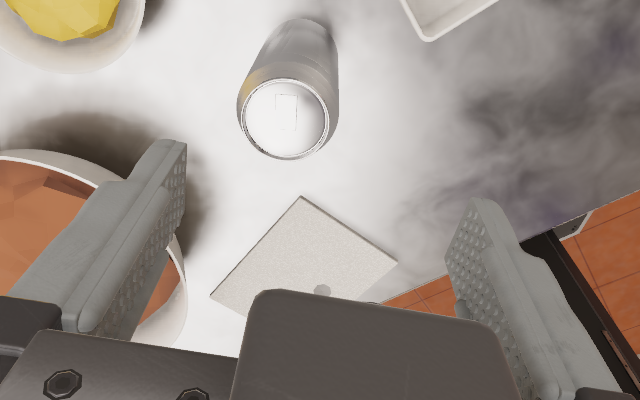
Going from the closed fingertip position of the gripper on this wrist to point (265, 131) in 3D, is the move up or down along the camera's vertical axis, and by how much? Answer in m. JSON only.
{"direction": "up", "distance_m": 0.047}

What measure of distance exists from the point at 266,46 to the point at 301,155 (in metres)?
0.097

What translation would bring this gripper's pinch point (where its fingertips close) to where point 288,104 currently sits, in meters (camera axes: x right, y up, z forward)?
(-0.022, 0.062, 0.133)

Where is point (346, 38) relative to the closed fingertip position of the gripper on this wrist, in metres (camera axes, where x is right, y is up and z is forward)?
(0.023, 0.150, 0.263)

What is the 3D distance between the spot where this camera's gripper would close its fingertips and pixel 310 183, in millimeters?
349

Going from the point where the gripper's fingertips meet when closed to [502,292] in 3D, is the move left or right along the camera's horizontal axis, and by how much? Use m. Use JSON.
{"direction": "right", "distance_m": 0.045}

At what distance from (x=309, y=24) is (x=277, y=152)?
14.0cm

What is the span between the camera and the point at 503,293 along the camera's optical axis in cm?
11.7

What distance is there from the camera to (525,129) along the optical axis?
46.4 centimetres

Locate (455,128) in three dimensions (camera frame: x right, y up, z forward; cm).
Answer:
(13.8, 7.3, 46.6)

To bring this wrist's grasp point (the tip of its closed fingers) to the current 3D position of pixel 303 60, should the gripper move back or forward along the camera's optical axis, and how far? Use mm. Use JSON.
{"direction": "forward", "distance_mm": 140}

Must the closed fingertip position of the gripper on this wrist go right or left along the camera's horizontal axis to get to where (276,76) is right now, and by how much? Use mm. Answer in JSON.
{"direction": "left", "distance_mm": 29}

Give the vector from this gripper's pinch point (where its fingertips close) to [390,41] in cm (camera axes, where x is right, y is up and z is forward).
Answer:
(6.3, 14.7, 26.3)

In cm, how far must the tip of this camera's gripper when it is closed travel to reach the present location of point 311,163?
33.7

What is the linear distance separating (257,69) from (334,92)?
0.052m

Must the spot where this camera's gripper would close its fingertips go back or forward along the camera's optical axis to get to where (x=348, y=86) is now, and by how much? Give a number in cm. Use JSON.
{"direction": "forward", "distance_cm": 28.7}

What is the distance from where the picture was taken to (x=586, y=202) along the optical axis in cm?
50.9

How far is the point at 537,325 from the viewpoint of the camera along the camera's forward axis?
0.350ft

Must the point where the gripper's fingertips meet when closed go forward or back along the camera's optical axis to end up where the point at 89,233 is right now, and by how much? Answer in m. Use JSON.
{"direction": "back", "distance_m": 0.056}

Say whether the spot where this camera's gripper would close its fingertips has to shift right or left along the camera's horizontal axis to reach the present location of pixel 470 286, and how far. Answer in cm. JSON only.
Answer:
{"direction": "right", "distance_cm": 4.5}
